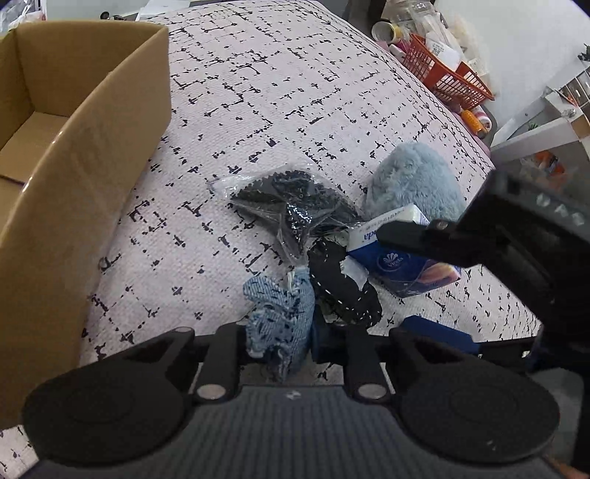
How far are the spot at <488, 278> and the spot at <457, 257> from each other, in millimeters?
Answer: About 217 millimeters.
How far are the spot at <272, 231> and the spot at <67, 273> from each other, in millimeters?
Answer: About 129 millimeters.
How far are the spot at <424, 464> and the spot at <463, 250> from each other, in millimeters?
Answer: About 91 millimeters.
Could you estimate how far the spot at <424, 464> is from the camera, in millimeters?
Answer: About 35 millimeters.
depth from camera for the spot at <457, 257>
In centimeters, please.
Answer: About 10 centimeters.
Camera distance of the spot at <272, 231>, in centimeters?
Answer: About 19 centimeters.
